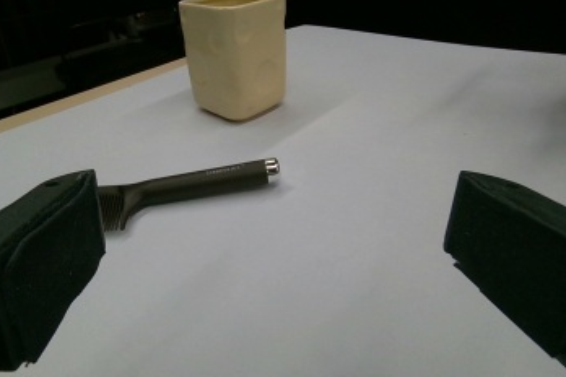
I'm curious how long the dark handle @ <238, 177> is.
10.0 centimetres
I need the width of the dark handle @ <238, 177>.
1.9 centimetres
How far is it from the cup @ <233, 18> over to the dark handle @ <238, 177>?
14.1 centimetres
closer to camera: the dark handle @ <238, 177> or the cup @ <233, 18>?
the dark handle
